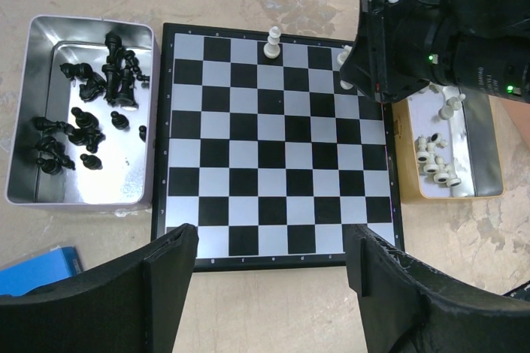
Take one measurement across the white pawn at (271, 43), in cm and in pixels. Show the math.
Actual span: about 3.7 cm
Edge pixels: (271, 58), (272, 27)
Span in the image = sqrt((272 - 271)^2 + (58 - 27)^2) = 31 px
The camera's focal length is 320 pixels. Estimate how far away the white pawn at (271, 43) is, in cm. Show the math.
Depth = focal length * actual span / span in the image = 320 * 3.7 / 31 = 38.2 cm
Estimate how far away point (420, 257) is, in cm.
39.7
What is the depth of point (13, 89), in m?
0.341
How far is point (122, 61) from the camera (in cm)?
36.4
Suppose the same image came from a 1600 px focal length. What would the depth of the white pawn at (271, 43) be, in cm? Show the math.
Depth = focal length * actual span / span in the image = 1600 * 3.7 / 31 = 191.0 cm
